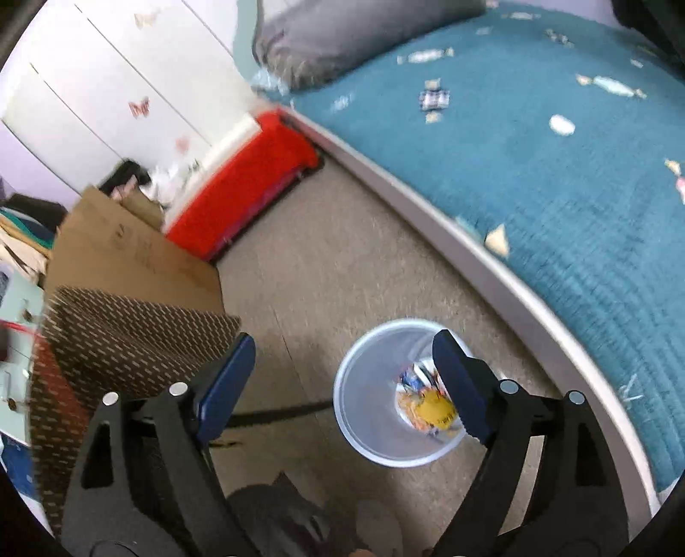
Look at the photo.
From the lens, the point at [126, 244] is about 76.1 cm away.
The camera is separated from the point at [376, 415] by 49.7 cm.
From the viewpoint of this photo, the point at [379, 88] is 53.1 cm away.
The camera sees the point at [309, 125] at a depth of 69.5 cm.
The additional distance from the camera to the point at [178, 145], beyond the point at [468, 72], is 70.5 cm.
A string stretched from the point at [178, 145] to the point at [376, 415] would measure 149.7 cm.
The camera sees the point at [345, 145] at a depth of 51.7 cm.
